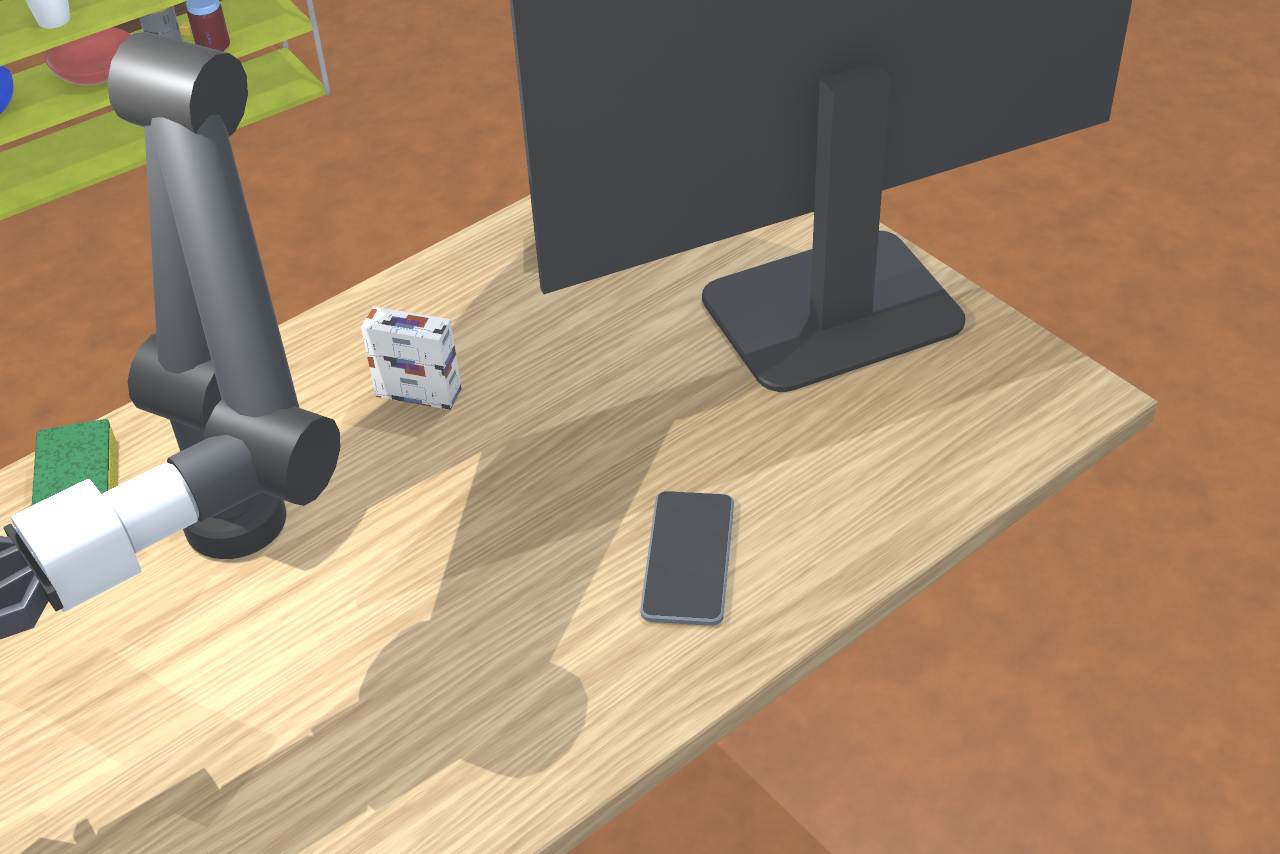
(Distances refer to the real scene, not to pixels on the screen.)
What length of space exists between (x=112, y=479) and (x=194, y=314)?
0.27 metres

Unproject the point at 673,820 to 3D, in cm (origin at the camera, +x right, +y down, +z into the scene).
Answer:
(4.4, 51.4, 219.2)

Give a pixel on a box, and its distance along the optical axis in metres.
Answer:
[412, 357], 1.530 metres

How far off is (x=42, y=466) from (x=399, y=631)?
36.9 cm

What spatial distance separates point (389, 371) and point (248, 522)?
207mm

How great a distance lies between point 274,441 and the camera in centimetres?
119.1

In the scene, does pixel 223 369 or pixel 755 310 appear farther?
pixel 755 310

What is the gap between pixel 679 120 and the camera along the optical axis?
1.41 metres

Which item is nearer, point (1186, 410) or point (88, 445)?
point (88, 445)

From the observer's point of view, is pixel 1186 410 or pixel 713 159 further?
pixel 1186 410

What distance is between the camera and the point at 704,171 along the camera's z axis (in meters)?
1.45

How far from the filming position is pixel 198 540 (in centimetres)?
143.5

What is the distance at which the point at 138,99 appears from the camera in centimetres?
121.2

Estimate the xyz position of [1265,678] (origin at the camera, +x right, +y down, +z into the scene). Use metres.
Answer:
(0.862, 0.347, 2.312)

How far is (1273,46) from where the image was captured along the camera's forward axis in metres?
3.39

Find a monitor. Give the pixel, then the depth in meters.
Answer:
[787,140], 1.469 meters

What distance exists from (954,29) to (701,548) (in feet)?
1.65

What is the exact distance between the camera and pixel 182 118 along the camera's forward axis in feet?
3.94

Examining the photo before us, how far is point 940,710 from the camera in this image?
2.30 m
